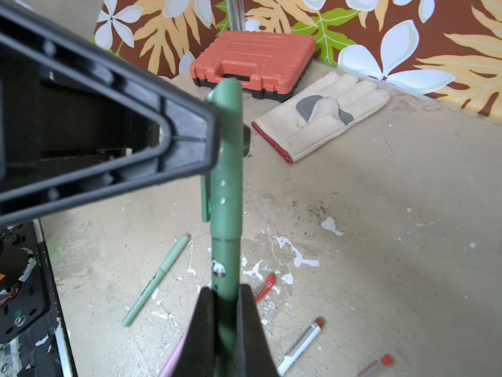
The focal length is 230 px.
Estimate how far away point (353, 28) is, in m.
0.514
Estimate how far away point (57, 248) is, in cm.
41.9
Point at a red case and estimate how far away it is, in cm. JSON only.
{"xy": [265, 58], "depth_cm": 53.4}
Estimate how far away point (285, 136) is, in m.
0.445
